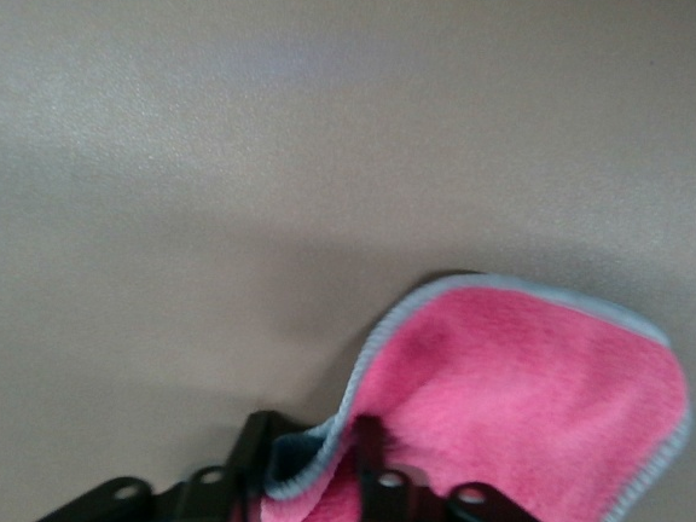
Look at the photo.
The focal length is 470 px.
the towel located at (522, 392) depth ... 13.9 centimeters.
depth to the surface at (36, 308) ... 14.9 centimeters.
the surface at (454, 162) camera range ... 14.8 centimeters.
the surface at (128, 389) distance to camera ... 15.3 centimeters.
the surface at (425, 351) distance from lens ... 13.9 centimeters.
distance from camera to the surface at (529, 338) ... 13.8 centimeters.
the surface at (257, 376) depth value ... 15.3 centimeters.
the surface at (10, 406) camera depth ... 15.2 centimeters.
